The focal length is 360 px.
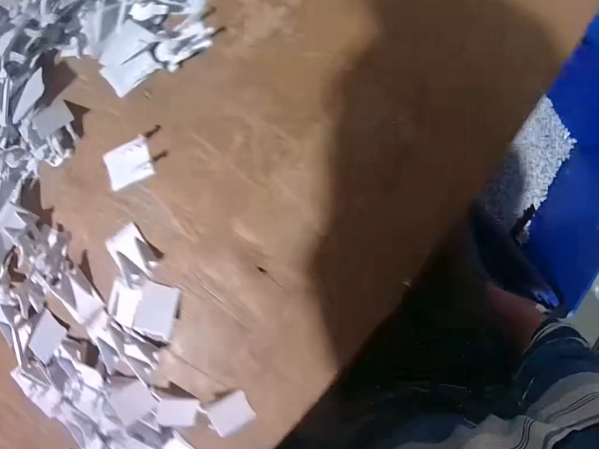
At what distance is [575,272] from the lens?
0.661 metres

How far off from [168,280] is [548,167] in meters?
1.052

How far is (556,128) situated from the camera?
0.834 metres

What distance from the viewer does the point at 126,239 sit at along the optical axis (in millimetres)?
191

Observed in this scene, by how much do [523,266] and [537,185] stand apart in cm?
26.7

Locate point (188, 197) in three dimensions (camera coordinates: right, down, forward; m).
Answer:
(-0.064, -0.016, 0.199)

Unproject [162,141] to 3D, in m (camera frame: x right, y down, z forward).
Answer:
(-0.080, -0.049, 0.192)

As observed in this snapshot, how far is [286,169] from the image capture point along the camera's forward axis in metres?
0.205

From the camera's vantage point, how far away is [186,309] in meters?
0.205

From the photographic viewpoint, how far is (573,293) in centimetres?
63.6

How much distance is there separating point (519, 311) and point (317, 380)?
41.3 centimetres

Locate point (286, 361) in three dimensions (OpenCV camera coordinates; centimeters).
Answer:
(-1.0, 8.8, 21.7)

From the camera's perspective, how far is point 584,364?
260mm

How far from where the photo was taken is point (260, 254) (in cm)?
20.8

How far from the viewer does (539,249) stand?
0.773 m
